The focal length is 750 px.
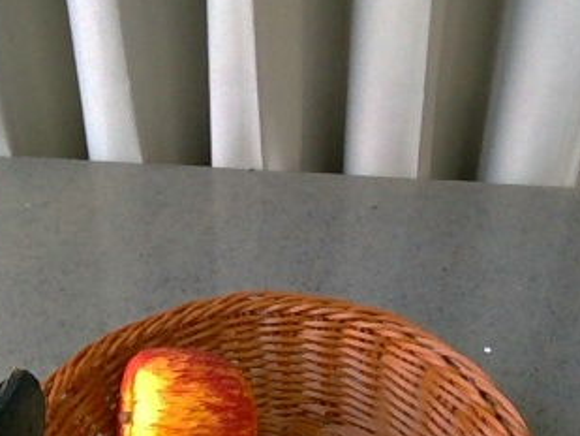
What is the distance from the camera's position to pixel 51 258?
22.09 inches

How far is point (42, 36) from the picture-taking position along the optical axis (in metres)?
0.679

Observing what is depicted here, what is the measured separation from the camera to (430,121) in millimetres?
661

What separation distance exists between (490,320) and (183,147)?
0.347 meters

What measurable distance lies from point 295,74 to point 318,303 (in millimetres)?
307

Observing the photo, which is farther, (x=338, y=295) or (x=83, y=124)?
(x=83, y=124)

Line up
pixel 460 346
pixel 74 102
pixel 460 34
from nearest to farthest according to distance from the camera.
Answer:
1. pixel 460 346
2. pixel 460 34
3. pixel 74 102

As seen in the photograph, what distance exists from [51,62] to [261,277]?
31.3 centimetres

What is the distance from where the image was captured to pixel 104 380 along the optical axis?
360mm

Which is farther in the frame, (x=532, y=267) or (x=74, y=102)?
(x=74, y=102)

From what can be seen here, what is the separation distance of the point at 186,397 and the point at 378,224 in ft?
1.073

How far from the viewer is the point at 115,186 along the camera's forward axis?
0.662m

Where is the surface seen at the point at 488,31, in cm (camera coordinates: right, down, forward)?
(17.1, -16.1, 65.6)

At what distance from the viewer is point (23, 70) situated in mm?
682

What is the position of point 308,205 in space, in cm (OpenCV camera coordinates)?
(1.6, -1.0, 63.9)

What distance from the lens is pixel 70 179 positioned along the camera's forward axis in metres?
0.675

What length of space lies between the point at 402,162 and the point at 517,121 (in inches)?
4.11

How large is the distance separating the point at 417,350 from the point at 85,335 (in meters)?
0.229

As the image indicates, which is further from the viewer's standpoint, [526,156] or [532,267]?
[526,156]

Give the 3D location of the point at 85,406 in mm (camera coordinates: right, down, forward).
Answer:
(-97, 90, 351)

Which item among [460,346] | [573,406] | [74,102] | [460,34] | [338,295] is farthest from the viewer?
[74,102]

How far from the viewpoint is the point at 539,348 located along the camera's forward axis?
0.483m

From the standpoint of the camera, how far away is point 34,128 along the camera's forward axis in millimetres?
716
